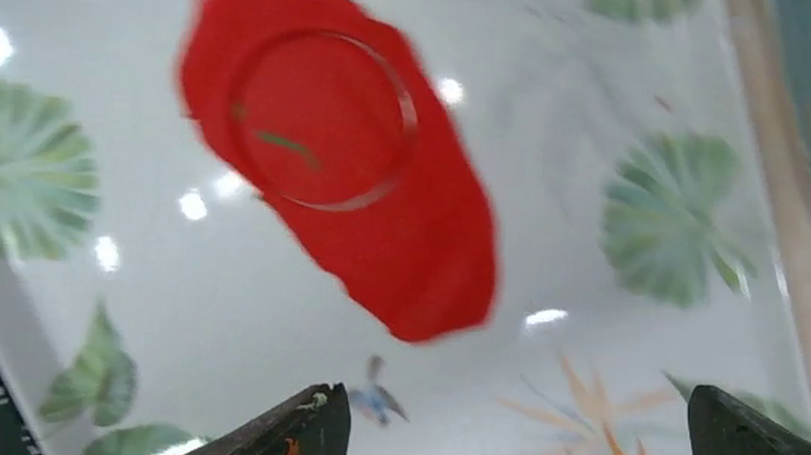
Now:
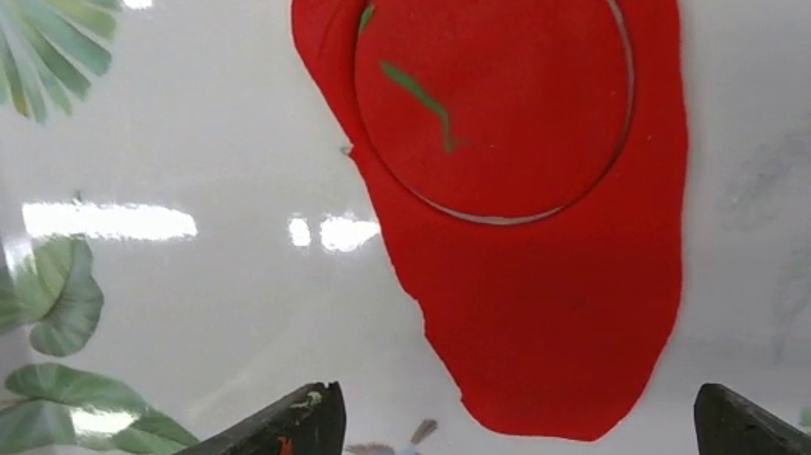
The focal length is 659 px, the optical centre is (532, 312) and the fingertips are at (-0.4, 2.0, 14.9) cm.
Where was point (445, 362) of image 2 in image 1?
[368, 309]
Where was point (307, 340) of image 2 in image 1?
[276, 343]
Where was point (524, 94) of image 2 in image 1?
[345, 120]
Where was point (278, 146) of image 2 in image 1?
[215, 212]
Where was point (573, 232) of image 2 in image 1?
[409, 190]
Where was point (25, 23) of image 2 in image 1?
[42, 202]
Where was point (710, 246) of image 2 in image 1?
[492, 165]
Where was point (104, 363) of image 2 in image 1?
[146, 414]
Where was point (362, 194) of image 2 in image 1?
[276, 220]
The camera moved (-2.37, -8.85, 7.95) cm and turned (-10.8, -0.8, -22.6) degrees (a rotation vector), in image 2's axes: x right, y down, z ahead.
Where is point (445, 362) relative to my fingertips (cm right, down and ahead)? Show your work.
In image 1: (368, 309)
Lens distortion: small
With the camera's turn undone = (368, 309) rotated by (10.8, 0.8, 22.6) degrees = (412, 123)
Parallax in y = 123 - 362 = -239 px
Pixels from centre = 123 - 312 = -189 px
Depth = (focal length * move down - pixels from centre * move ahead) / parallax = (659 * (-8.85) - (-189) * 7.95) / (-239) = (-5832.15 - (-1502.55)) / (-239) = -4329.6 / (-239) = 18.1 cm
Right of the camera = (x - centre x) * depth / focal length = (445 - 532) * 18.1 / 659 = -2.4 cm
Down from the camera = (y - centre y) * depth / focal length = (362 - 312) * 18.1 / 659 = 1.4 cm
From the fingertips = (right, down, depth) - fingertips = (-2.4, 1.4, 18.1) - (-0.4, 2.0, 14.9) = (-2.0, -0.6, 3.2) cm
Between the fingers? no
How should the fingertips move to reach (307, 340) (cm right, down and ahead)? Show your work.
In image 1: (276, 343)
Lens distortion: small
With the camera's turn undone = (276, 343) rotated by (10.8, 0.8, 22.6) degrees = (313, 120)
Parallax in y = 120 - 340 = -220 px
Pixels from centre = 120 - 312 = -192 px
Depth = (focal length * move down - pixels from centre * move ahead) / parallax = (659 * (-8.85) - (-192) * 7.95) / (-220) = (-5832.15 - (-1526.4)) / (-220) = -4305.75 / (-220) = 19.6 cm
Right of the camera = (x - centre x) * depth / focal length = (307 - 532) * 19.6 / 659 = -6.7 cm
Down from the camera = (y - centre y) * depth / focal length = (340 - 312) * 19.6 / 659 = 0.8 cm
From the fingertips = (right, down, depth) - fingertips = (-6.7, 0.8, 19.6) - (-0.4, 2.0, 14.9) = (-6.3, -1.2, 4.7) cm
Between the fingers? no
